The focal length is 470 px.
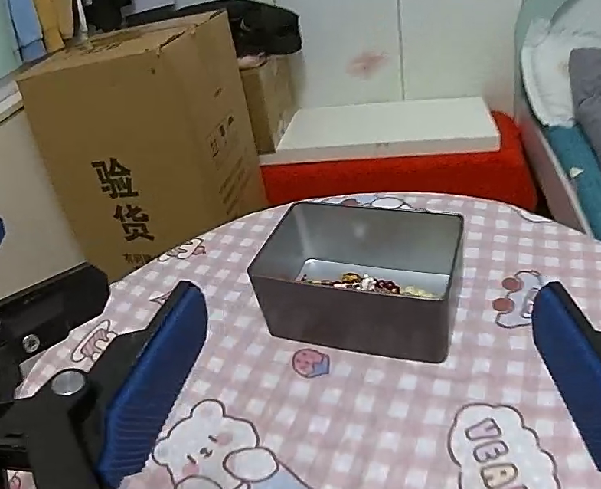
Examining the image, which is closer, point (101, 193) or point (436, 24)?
point (101, 193)

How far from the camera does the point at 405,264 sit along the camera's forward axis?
0.397 metres

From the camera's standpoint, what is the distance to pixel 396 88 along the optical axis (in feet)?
4.803

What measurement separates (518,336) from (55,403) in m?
0.324

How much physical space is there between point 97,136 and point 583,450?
996mm

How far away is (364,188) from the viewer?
1289 mm

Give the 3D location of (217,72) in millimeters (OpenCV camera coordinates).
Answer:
(-193, -374, 995)

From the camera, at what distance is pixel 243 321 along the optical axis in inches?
15.47

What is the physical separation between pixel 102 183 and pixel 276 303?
0.827 metres

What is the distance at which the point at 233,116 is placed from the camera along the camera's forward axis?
1.094 meters

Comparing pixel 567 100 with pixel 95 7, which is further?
pixel 95 7

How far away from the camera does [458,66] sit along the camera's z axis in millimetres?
1372

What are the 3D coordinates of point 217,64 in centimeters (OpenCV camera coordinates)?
(-19.5, -39.2, 99.6)

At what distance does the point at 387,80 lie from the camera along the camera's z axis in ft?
4.765

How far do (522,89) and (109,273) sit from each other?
4.330ft

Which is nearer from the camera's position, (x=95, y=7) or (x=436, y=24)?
(x=95, y=7)

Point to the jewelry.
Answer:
(369, 282)

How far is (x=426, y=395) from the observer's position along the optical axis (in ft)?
1.002
